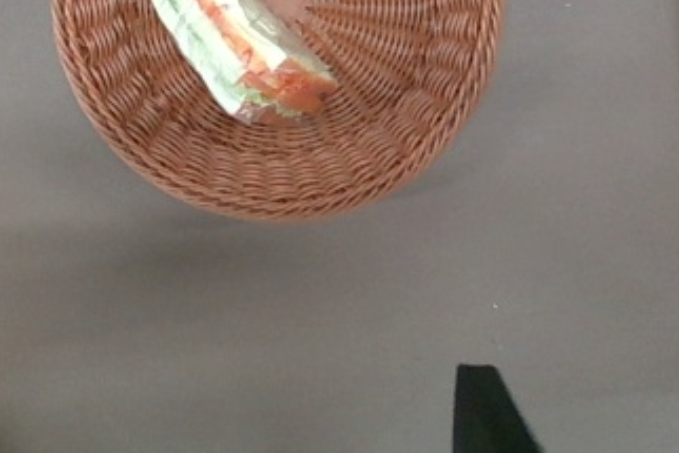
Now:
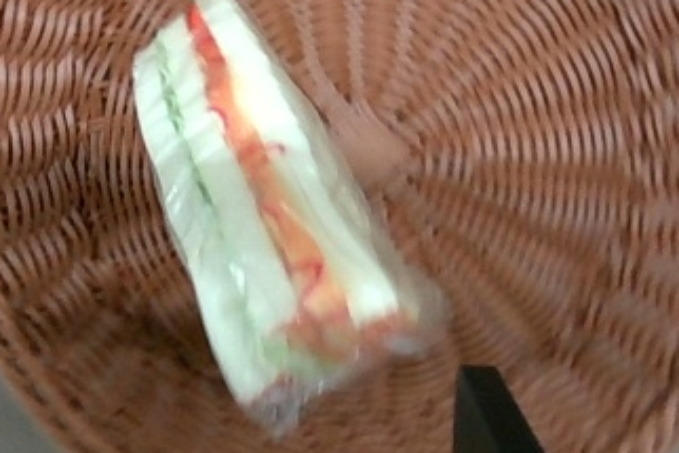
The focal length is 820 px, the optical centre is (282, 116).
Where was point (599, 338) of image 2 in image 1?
[432, 67]
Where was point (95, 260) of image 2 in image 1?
[155, 96]
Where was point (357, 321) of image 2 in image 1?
[274, 71]
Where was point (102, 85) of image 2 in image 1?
[133, 1]
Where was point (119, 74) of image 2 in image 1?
out of view
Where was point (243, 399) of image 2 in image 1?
[233, 114]
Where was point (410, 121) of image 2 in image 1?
out of view
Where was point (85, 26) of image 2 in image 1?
out of view
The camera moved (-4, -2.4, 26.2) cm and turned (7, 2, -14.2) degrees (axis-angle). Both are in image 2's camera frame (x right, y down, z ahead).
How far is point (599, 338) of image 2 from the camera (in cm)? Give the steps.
In image 1: (432, 67)
Lens distortion: small
With the camera's turn undone = (432, 67) rotated by (-7, -2, 14.2) degrees = (398, 201)
Shift in x = 398 - 599 = -201 px
Pixels from centre = 398 - 282 = 116 px
Depth = (focal length × move right - pixels from centre × move ahead) / shift = (820 × (-4) - 116 × 26.2) / (-201) = (-3280 - 3039.2) / (-201) = -6319.2 / (-201) = 31.4 cm
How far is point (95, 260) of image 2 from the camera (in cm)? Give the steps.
In image 1: (155, 96)
Lens distortion: small
With the camera's turn undone = (155, 96) rotated by (-7, -2, 14.2) degrees = (122, 161)
Shift in y = 161 - 260 = -99 px
Pixels from centre = 161 - 116 = 45 px
Depth = (focal length × move down - pixels from centre × move ahead) / shift = (820 × (-2.4) - 45 × 26.2) / (-99) = (-1968 - 1179) / (-99) = -3147 / (-99) = 31.8 cm
